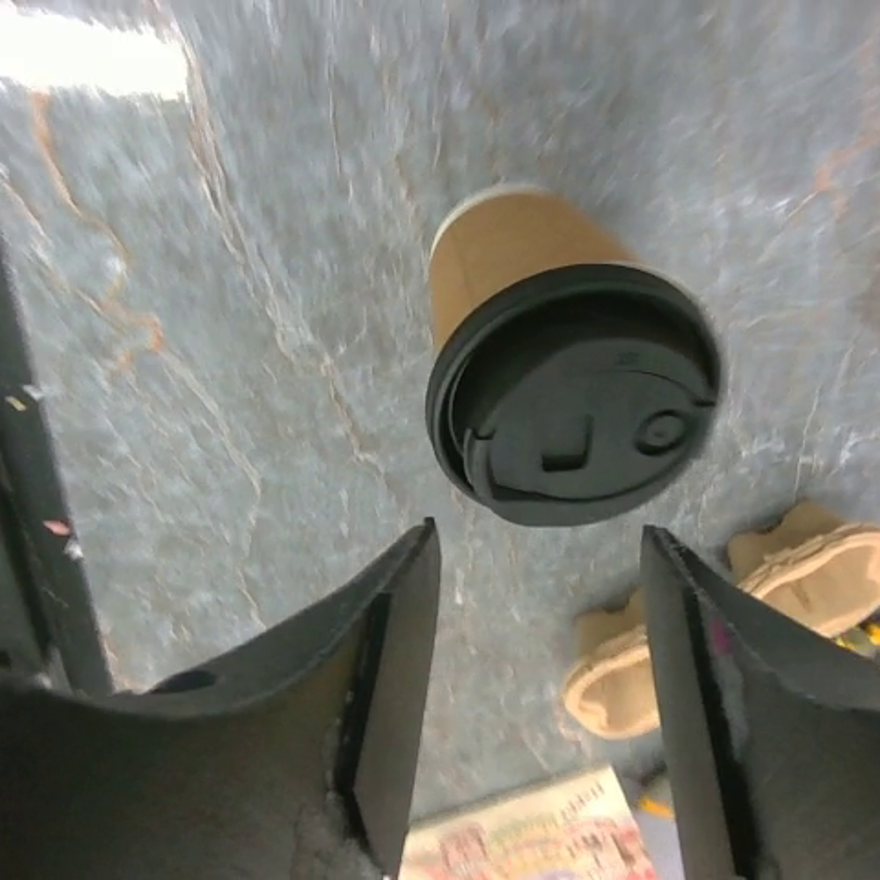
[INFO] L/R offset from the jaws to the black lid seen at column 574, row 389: right by 0.4 in
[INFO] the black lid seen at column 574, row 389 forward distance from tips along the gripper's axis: 2.0 in
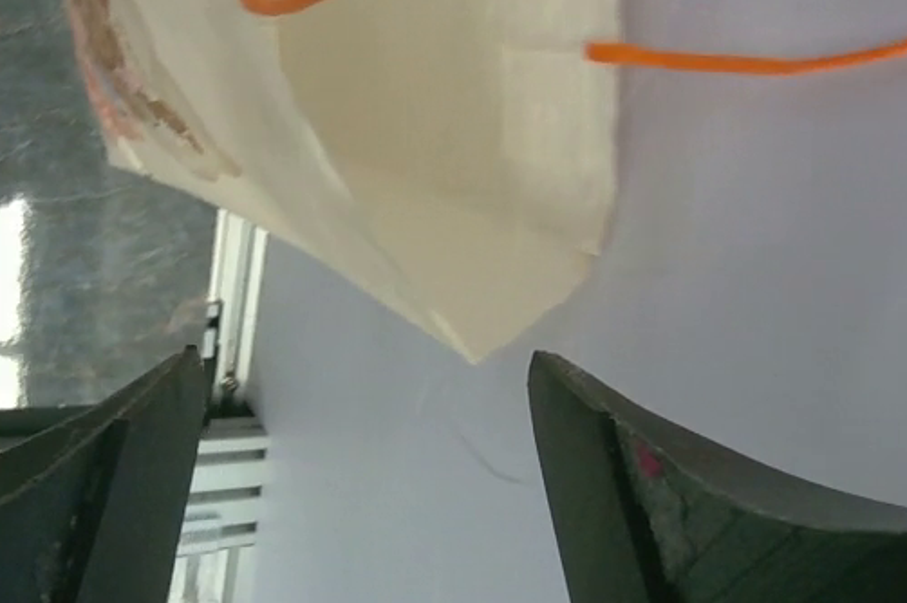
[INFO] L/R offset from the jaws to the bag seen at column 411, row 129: right by 0.8 in
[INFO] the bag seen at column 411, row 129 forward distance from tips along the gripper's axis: 6.9 in
